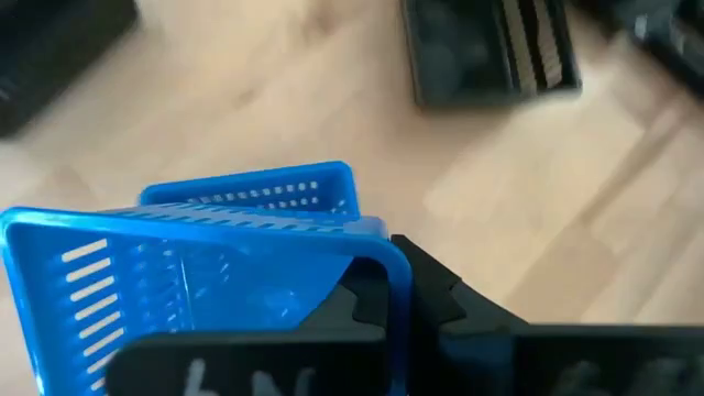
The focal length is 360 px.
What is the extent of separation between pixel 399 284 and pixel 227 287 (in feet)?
0.348

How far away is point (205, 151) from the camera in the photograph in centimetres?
25.5

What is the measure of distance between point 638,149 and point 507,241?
0.148m

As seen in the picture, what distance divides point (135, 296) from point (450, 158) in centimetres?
22.2

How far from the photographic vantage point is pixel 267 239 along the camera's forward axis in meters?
0.080

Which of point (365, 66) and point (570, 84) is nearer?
point (570, 84)

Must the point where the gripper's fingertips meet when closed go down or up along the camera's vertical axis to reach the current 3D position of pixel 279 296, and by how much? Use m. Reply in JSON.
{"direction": "down", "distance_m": 0.024}

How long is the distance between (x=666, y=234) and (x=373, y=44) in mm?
281

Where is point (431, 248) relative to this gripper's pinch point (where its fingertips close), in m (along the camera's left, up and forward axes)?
(-0.048, -0.017, 0.150)

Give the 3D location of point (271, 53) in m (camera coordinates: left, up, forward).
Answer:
(0.062, 0.113, 0.277)

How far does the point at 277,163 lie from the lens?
0.260 meters

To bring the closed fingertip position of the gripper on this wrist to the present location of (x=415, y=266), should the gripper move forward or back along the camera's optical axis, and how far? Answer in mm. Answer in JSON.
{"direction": "back", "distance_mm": 28}

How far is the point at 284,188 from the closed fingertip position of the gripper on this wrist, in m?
0.084

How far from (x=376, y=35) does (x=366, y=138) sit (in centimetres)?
9.0

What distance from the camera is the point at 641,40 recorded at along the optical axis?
1.021 feet

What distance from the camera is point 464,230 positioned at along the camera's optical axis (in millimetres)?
265

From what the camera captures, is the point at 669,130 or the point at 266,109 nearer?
the point at 266,109

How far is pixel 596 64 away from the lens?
31.1 centimetres

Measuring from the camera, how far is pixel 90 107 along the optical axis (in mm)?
252

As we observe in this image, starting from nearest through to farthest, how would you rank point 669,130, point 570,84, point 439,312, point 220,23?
point 439,312, point 570,84, point 220,23, point 669,130

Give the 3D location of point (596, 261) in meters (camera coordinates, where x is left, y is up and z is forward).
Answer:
(-0.189, -0.048, 0.272)

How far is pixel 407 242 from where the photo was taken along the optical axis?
3.95 inches

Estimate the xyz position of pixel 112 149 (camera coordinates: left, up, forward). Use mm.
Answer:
(167, 35, 248)

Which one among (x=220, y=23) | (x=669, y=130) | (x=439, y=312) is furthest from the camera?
(x=669, y=130)

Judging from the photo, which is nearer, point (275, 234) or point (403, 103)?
point (275, 234)

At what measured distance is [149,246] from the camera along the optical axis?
143 mm

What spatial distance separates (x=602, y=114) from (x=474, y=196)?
0.141 meters
